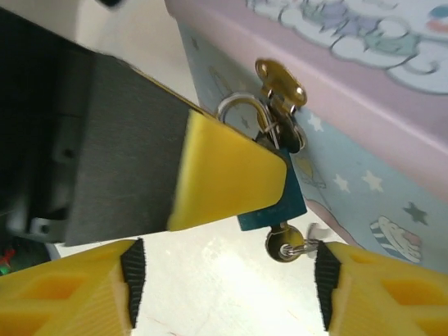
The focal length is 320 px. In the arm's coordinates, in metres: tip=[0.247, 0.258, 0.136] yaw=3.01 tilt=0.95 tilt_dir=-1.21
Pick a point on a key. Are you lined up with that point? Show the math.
Key: at (282, 242)
Going straight down, the gripper lands at: (273, 255)
Error right in the picture: about 0.003 m
Error up in the picture: about 0.005 m
Picture right, in the arm's axes = (cos(yaw), sin(yaw)) = (cos(3.01), sin(3.01)) = (-0.991, 0.131)
Picture up, in the arm's axes = (-sin(yaw), cos(yaw)) = (-0.131, -0.991)
Move = error right * picture right + error up * picture up = 0.003 * (-0.991, 0.131) + 0.005 * (-0.131, -0.991) = (-0.004, -0.005) m
New position = tip + move = (0.247, 0.258) + (-0.004, -0.005) = (0.243, 0.253) m
Distance to move = sqrt((-0.004)^2 + (-0.005)^2) = 0.006 m
Lined up (within 0.02 m)? 0.006 < 0.02, so yes
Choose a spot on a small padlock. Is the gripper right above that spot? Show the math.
Small padlock: at (275, 213)
Going straight down, the gripper lands at: (273, 255)
Error right in the picture: about 0.004 m
Error up in the picture: about 0.015 m
Picture right, in the arm's axes = (cos(yaw), sin(yaw)) = (cos(3.01), sin(3.01)) = (-0.991, 0.131)
Picture up, in the arm's axes = (-sin(yaw), cos(yaw)) = (-0.131, -0.991)
Move = error right * picture right + error up * picture up = 0.004 * (-0.991, 0.131) + 0.015 * (-0.131, -0.991) = (-0.006, -0.014) m
New position = tip + move = (0.247, 0.258) + (-0.006, -0.014) = (0.241, 0.244) m
Distance to move = sqrt((-0.006)^2 + (-0.014)^2) = 0.015 m
Lined up (within 0.02 m)? 0.015 < 0.02, so yes
